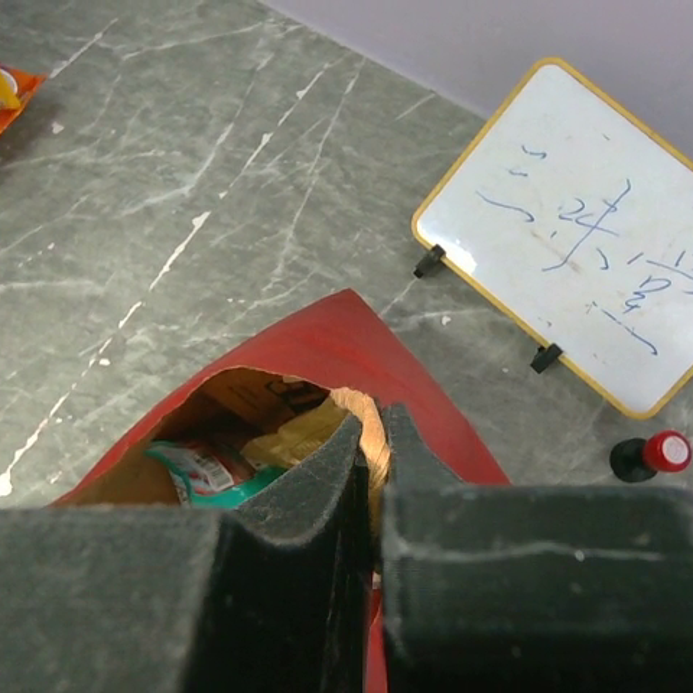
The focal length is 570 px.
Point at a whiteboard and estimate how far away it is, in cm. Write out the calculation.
Position in the image: (620, 256)
Endpoints: (526, 329), (677, 152)
Span in pixels = √((677 − 526)² + (329 − 152)²) = 233 px
Actual span ≈ 21.0 cm
Distance from the camera = focal length × actual span / span in pixels = 570 × 21.0 / 233 = 51.4 cm
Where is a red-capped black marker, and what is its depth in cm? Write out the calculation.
Position in the image: (635, 461)
Endpoints: (646, 439), (655, 474)
Span in pixels = √((655 − 646)² + (474 − 439)²) = 36 px
Actual span ≈ 3.2 cm
Distance from the camera = focal length × actual span / span in pixels = 570 × 3.2 / 36 = 50.7 cm
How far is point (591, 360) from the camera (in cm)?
54.0
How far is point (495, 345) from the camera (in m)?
0.566
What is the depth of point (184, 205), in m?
0.562
